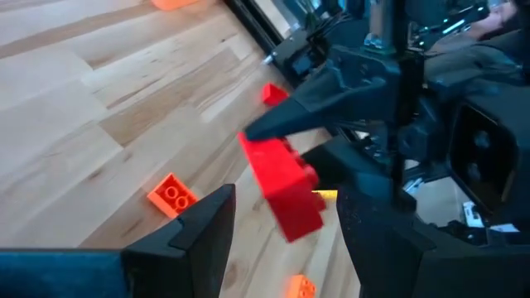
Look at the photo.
Q: How close are the fingertips to the red block near (x=286, y=177), distance-wise in m? No need to be exact.
A: about 0.01 meters
